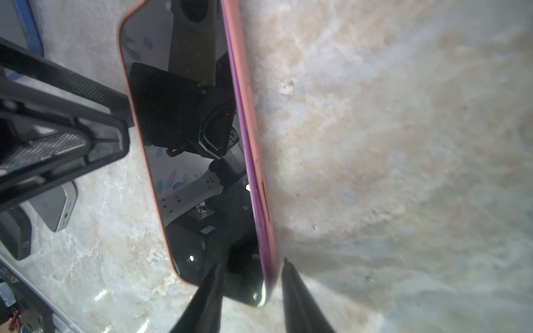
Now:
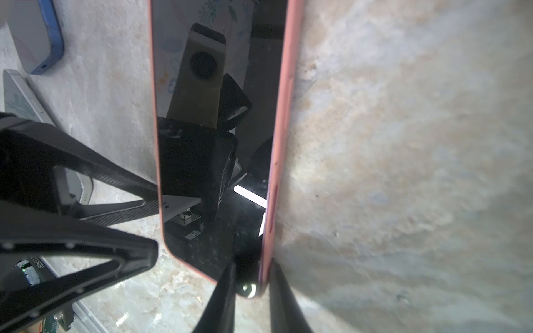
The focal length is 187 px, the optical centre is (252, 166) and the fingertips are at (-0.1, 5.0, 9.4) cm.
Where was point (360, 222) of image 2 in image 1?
[334, 216]
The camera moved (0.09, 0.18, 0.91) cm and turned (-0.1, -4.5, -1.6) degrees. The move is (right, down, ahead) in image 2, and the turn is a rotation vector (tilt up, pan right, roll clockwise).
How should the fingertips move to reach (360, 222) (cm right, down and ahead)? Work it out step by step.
Match in image 1: (334, 216)
Lens distortion: small
Corrected for the turn = (334, 216) rotated by (0.1, 4.5, 1.6) degrees = (351, 220)
Parallax in x = 351 − 360 = -9 px, too small to triangulate
Depth by eye ≈ 7.6 cm
Right of the camera ≈ 4.4 cm
Down from the camera ≈ 2.1 cm
Offset = (right, down, depth) − fingertips = (4.4, 2.1, 7.6) − (-0.1, 5.0, 9.4) = (4.5, -2.9, -1.8) cm
Between the fingers? no
